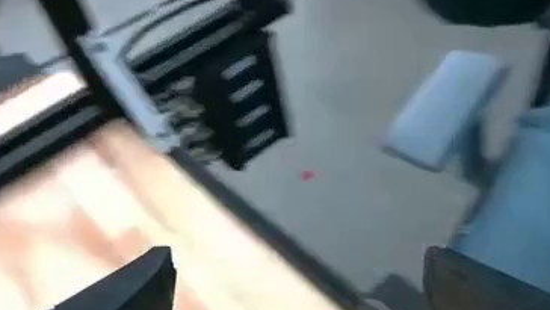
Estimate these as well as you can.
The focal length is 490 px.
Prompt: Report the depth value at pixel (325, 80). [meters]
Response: 2.07 metres or so.

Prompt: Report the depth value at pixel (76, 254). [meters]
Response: 0.44 metres or so.

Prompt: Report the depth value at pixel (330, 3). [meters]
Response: 2.58 metres or so.

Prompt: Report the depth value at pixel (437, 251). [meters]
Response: 0.10 metres or so.

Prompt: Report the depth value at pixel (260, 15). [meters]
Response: 0.68 metres or so.

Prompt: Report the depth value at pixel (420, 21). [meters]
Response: 2.29 metres or so.

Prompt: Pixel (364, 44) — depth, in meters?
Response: Close to 2.22 metres.

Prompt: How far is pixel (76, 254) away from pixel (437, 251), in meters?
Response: roughly 0.41 metres

